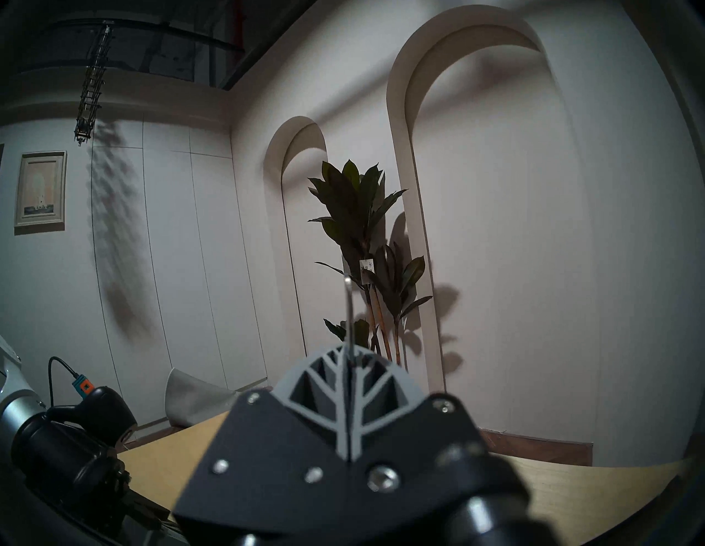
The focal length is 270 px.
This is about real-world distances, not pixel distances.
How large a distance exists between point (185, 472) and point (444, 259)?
1423 millimetres

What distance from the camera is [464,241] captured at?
1384 mm

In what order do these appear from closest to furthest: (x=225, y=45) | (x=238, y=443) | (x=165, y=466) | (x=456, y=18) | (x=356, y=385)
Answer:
1. (x=238, y=443)
2. (x=356, y=385)
3. (x=165, y=466)
4. (x=456, y=18)
5. (x=225, y=45)

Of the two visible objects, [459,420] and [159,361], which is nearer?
[459,420]

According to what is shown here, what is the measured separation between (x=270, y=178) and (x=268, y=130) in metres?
0.398

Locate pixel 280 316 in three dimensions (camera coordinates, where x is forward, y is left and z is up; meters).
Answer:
(2.298, 0.590, -0.377)

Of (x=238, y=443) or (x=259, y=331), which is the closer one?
(x=238, y=443)

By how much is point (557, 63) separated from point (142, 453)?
1.708 metres

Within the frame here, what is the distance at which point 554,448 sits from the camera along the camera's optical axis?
1.105 meters

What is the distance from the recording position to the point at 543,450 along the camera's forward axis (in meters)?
1.125

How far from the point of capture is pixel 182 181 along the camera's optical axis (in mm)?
2147

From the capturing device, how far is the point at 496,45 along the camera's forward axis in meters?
1.114

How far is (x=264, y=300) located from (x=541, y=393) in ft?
7.072

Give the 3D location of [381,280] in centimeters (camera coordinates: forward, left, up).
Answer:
(139.1, -16.8, -4.1)

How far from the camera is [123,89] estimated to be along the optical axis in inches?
69.01

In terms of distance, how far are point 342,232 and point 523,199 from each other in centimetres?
87.4

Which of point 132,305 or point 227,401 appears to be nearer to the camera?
point 132,305

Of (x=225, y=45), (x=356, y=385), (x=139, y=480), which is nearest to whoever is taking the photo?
(x=356, y=385)

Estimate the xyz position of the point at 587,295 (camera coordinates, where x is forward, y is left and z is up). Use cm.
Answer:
(101.8, -103.2, -9.7)

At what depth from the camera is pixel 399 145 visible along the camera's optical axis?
1414mm

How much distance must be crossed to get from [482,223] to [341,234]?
0.715 m

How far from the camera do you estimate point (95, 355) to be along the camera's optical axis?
158.8 centimetres

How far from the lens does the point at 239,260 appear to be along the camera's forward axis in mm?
2490
